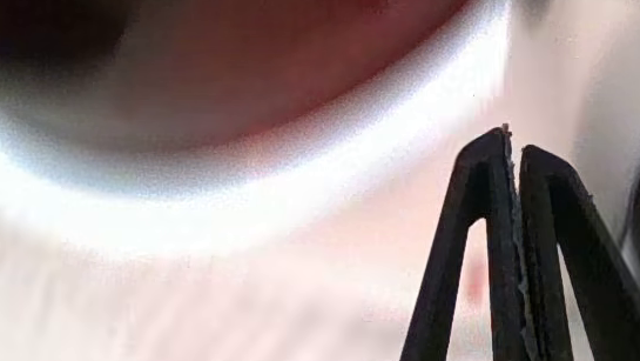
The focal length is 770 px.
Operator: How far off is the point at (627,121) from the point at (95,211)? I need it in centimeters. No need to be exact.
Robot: 28 cm.
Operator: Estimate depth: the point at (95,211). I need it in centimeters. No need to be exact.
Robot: 17 cm.
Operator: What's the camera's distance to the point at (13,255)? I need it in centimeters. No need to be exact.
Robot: 52 cm.
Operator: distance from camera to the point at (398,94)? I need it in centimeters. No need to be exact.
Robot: 15 cm.
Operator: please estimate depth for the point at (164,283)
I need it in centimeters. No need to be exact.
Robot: 46 cm.
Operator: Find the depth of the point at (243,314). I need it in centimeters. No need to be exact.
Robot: 43 cm.
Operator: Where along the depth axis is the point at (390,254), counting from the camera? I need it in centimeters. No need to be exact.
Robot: 40 cm.
